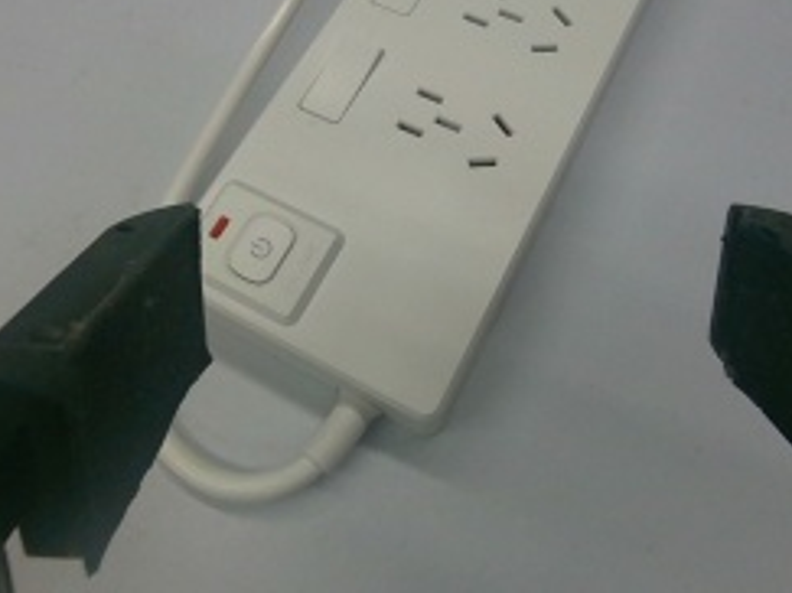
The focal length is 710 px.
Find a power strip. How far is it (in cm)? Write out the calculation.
Pixel: (382, 190)
Edges: (318, 38), (564, 158)
Apparent size = sqrt((564 - 318)^2 + (158 - 38)^2) = 274 px
Real size ≈ 8.3 cm
Distance from the camera = focal length * real size / apparent size = 710 * 8.3 / 274 = 21.5 cm
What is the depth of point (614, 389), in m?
0.197
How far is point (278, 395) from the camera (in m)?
0.200
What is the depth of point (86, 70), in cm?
24.9
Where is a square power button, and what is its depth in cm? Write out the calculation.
Pixel: (272, 249)
Edges: (239, 299), (285, 205)
Apparent size = sqrt((285 - 239)^2 + (299 - 205)^2) = 105 px
Real size ≈ 2.8 cm
Distance from the camera = focal length * real size / apparent size = 710 * 2.8 / 105 = 18.9 cm
